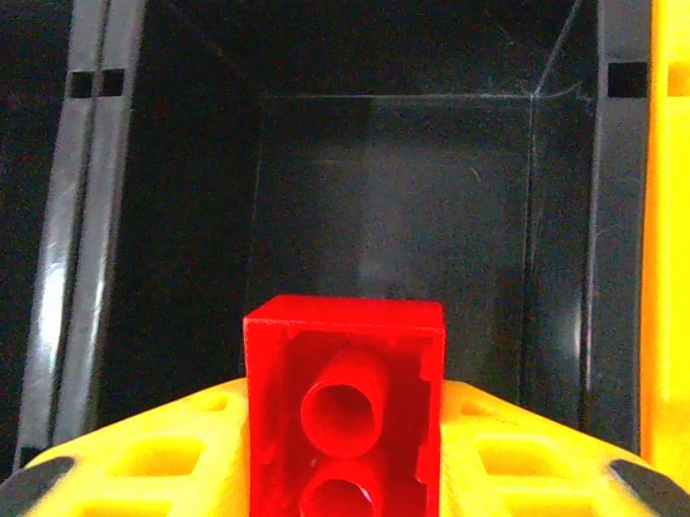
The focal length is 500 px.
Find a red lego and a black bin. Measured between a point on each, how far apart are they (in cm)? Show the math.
Red lego: pixel (345, 371), depth ≈ 7.4 cm
Black bin: pixel (401, 115), depth ≈ 17.6 cm
Offset in the image plane ≈ 6.2 cm
Depth offset = 17.6 - 7.4 = 10.2 cm
Straight-line distance = √(offset in the image plane² + depth offset²) = √(6.2² + 10.2²) = 11.9 cm
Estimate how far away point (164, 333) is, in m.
0.13
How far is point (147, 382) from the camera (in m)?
0.12
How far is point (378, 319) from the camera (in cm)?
7.8
